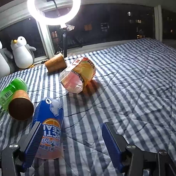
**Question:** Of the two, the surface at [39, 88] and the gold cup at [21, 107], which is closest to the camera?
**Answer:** The gold cup at [21, 107].

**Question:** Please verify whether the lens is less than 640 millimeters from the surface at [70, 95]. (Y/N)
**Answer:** Y.

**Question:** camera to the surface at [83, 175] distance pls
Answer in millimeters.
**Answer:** Approximately 160 millimeters.

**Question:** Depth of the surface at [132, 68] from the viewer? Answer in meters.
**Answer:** Approximately 0.434 meters.

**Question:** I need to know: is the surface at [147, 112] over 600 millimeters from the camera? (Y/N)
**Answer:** N.

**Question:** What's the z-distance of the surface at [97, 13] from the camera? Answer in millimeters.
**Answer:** Approximately 665 millimeters.

